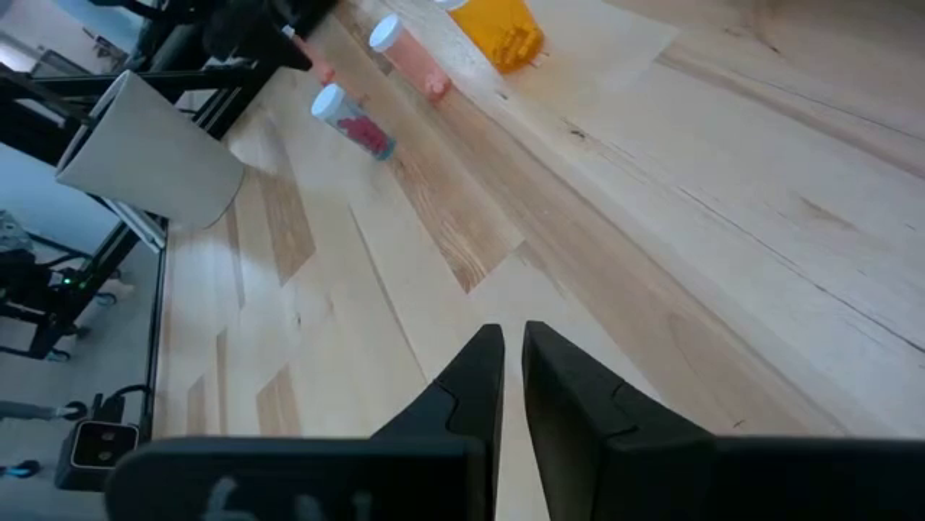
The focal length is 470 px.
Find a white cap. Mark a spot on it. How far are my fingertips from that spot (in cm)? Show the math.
Where the fingertips would meet: at (513, 343), depth ≈ 10.9 cm
White cap: at (328, 100), depth ≈ 32.0 cm
Ahead = object depth − fingertip depth = 32.0 − 10.9 = 21.1 cm
Right of the fingertips ≈ -10.5 cm
Down from the fingertips ≈ -12.9 cm
Total distance = √(ahead² + right² + down²) = √(21.1² + (-10.5)² + (-12.9)²) = 26.9 cm
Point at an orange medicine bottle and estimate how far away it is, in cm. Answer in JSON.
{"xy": [499, 26], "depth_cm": 28.6}
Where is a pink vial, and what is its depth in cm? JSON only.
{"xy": [393, 42], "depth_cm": 31.0}
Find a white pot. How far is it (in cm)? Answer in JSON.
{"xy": [149, 161], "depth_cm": 45.3}
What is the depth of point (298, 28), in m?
0.624
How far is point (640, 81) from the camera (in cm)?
23.9
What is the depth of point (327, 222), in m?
0.375
